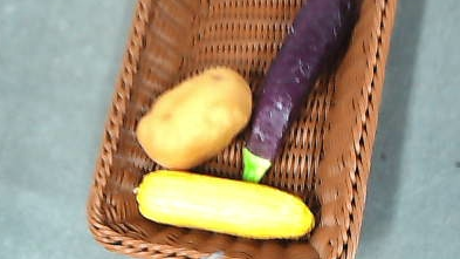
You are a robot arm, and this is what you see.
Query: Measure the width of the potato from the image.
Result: about 2.3 inches
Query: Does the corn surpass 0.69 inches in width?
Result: yes
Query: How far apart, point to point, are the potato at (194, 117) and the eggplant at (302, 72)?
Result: about 3.5 inches
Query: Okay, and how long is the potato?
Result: about 3.6 inches
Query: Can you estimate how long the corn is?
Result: about 5.3 inches
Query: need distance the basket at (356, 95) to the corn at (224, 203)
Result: about 4.8 inches
